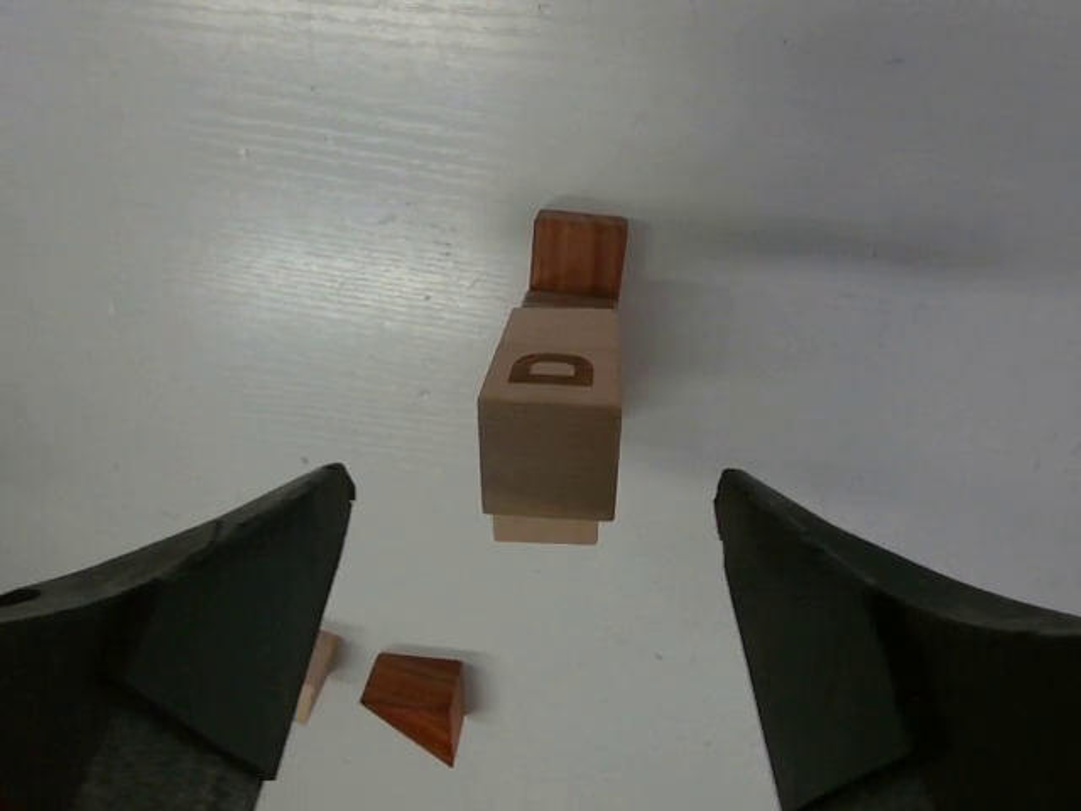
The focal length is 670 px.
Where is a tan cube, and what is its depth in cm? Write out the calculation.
Location: (549, 404)
Edge pixels: (478, 413), (620, 413)
Apparent span = 620 - 478 = 142 px
Real span: about 2.9 cm
Depth = focal length * real span / apparent span = 670 * 2.9 / 142 = 13.7 cm
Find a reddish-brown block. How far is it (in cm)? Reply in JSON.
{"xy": [414, 691], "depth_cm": 30.8}
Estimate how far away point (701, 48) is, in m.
0.193
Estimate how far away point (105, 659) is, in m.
0.071
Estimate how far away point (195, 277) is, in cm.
24.0
